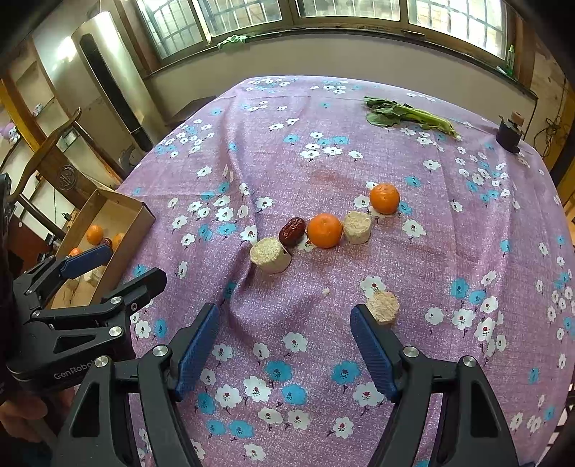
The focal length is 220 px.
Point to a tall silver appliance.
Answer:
(108, 83)

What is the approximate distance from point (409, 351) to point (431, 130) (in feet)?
1.294

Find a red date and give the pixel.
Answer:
[292,230]

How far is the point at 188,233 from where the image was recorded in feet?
0.879

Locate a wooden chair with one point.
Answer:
[54,151]

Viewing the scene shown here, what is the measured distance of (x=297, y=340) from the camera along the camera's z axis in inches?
7.21

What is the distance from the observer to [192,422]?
15.2 centimetres

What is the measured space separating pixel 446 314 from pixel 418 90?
1164 mm

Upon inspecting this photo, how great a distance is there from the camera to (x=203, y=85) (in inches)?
48.76

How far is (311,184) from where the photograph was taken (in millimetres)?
268

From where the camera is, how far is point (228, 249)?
22.2 cm

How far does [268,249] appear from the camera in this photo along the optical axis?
20.9 centimetres

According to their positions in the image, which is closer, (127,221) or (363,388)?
(363,388)

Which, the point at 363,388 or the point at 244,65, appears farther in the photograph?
the point at 244,65

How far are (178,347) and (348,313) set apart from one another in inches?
5.82

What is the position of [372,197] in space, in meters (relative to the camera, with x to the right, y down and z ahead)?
(0.096, -0.055, 0.224)

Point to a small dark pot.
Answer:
(509,135)

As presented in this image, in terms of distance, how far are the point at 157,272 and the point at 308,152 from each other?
258 millimetres

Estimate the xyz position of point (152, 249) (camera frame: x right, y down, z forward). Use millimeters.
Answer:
(-185, 2, 271)

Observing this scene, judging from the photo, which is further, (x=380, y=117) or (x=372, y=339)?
(x=380, y=117)

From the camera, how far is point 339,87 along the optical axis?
413 mm
